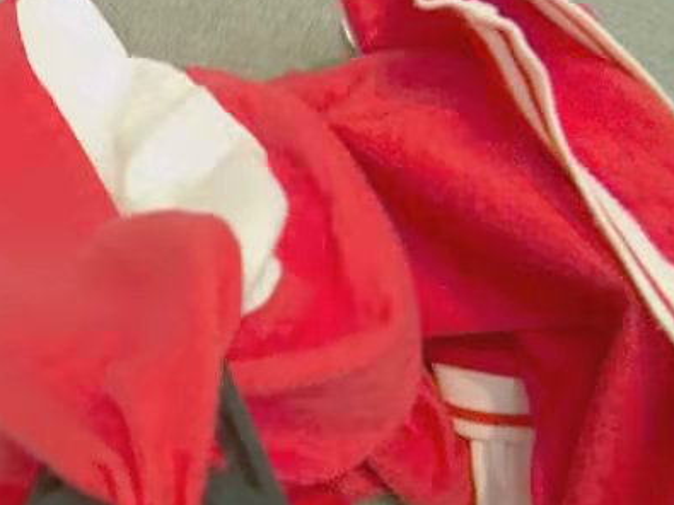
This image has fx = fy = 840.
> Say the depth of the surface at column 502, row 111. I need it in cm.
20.3 cm
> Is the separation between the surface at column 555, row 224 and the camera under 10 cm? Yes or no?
No
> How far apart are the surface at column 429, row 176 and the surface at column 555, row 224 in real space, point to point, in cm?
2.9 cm
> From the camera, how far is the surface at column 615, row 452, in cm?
18.4 cm
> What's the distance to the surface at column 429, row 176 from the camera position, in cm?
20.1 cm
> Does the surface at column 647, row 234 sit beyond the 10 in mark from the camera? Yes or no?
No
